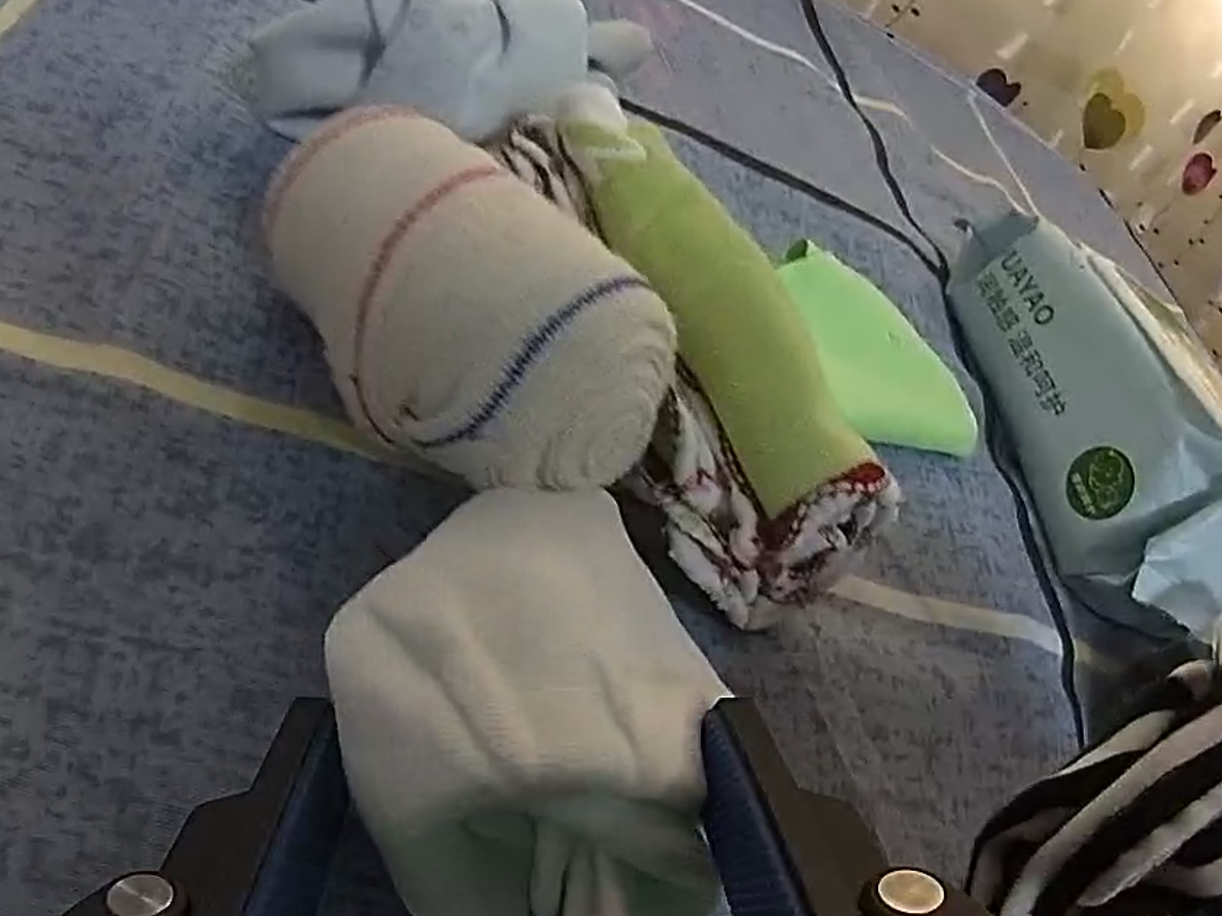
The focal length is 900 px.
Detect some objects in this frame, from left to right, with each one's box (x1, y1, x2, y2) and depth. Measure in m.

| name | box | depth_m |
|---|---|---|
| white rolled towel | [264, 108, 676, 489] | 0.128 |
| bright green cloth | [562, 119, 874, 516] | 0.148 |
| bright green cloth | [776, 240, 979, 457] | 0.230 |

